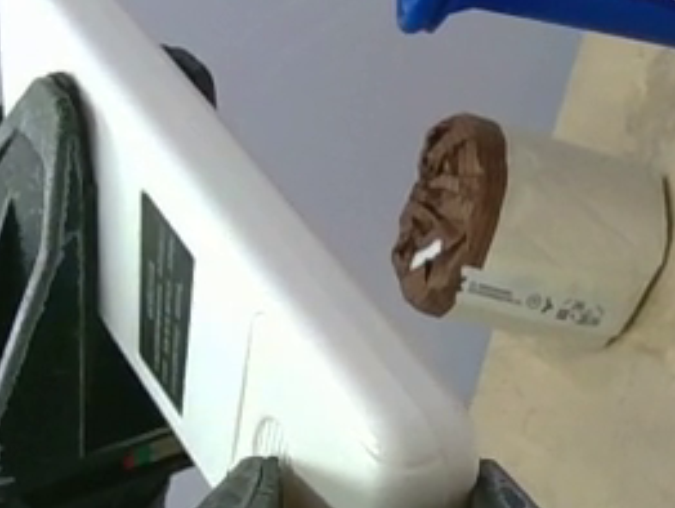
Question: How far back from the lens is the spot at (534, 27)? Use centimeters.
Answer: Maybe 75.0 cm.

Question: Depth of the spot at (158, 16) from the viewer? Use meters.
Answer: Maybe 0.698 m.

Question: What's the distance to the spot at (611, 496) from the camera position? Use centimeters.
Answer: About 53.3 cm from the camera.

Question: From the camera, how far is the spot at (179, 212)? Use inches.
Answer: Estimated at 5.9 in.

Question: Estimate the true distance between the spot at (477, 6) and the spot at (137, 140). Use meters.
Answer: Looks like 0.235 m.

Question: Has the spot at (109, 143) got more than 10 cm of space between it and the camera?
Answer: yes

